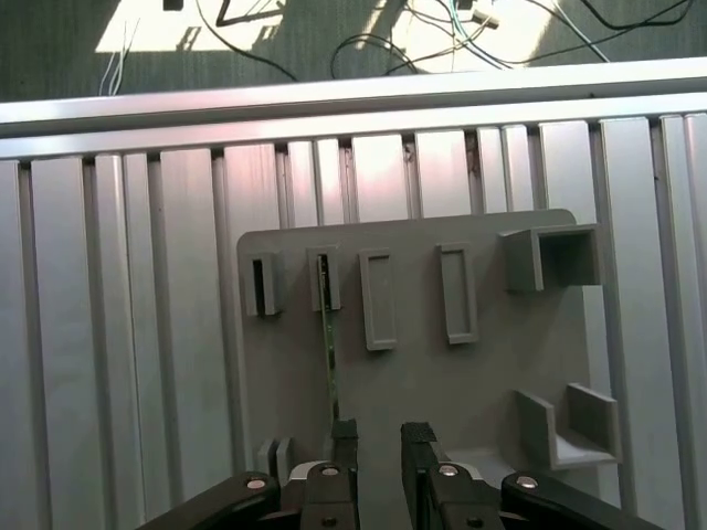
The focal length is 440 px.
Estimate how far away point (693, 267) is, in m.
0.27
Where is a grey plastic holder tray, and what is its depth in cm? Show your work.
Pixel: (457, 319)
Opposite edges: (247, 385), (586, 359)
Size in pixels = √((586 - 247)² + (385 - 359)²) = 340 px
Actual size ≈ 20.5 cm
Depth = focal length × actual size / size in pixels = 440 × 20.5 / 340 = 26.5 cm
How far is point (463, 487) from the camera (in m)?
0.10
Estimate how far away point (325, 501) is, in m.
0.10
